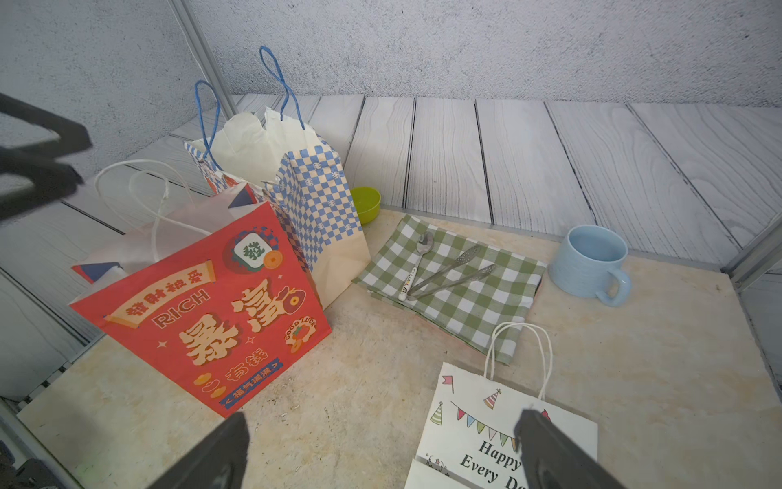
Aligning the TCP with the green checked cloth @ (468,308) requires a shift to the right.
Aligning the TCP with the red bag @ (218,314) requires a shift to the left.
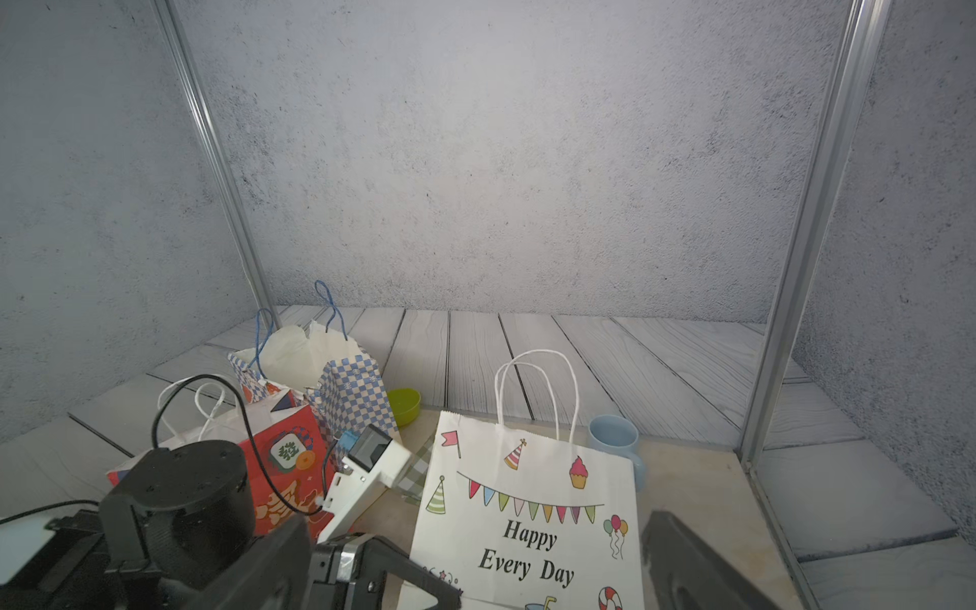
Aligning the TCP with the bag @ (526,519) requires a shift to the right.
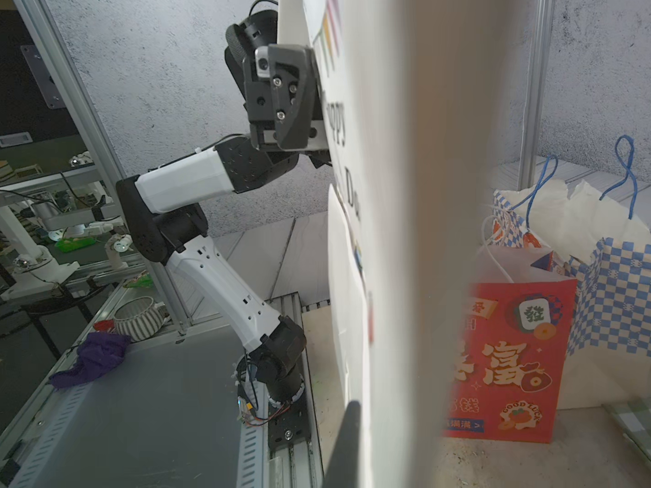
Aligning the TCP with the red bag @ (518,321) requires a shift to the right.
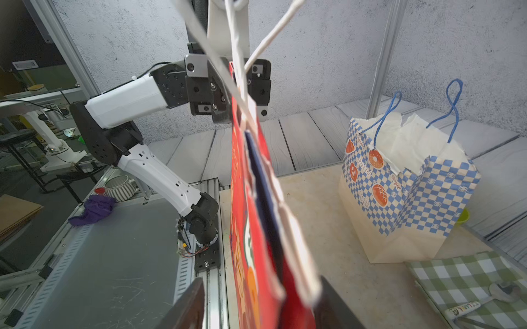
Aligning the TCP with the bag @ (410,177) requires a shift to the right.
